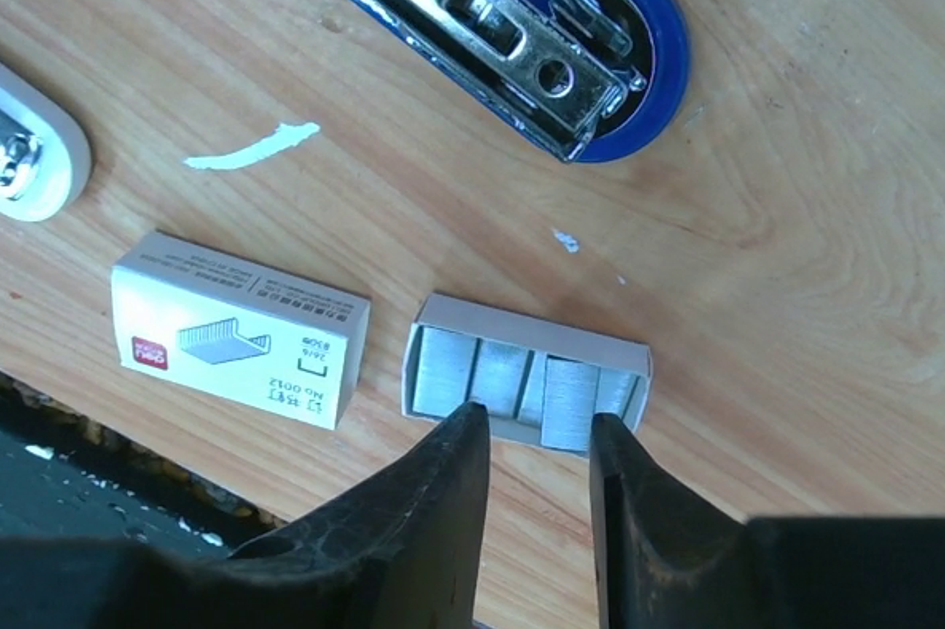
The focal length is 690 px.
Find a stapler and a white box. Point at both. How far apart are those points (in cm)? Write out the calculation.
Stapler: at (553, 35), depth ≈ 10.3 cm
White box: at (235, 330), depth ≈ 15.5 cm
Difference across the image ≈ 8.5 cm
Depth difference = 15.5 - 10.3 = 5.2 cm
Straight-line distance = √(difference across the image² + depth difference²) = √(8.5² + 5.2²) = 10.0 cm
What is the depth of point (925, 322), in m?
0.156
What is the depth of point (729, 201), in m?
0.144
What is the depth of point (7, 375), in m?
0.214
